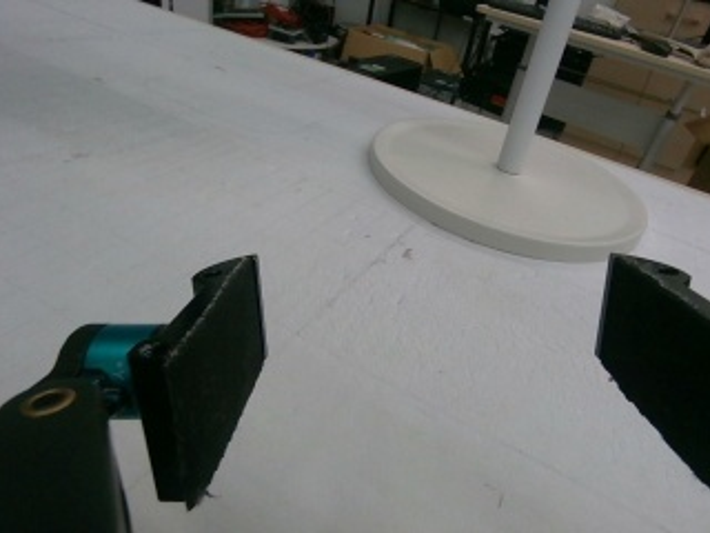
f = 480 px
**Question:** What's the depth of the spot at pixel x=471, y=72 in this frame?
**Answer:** 100.9 in.

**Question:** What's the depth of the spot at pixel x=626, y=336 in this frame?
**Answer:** 3.6 in.

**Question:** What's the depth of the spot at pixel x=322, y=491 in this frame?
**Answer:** 5.7 in.

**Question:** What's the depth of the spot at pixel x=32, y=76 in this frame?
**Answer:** 15.0 in.

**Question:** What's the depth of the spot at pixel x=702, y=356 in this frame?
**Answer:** 2.8 in.

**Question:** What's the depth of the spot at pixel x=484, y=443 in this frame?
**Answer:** 6.6 in.

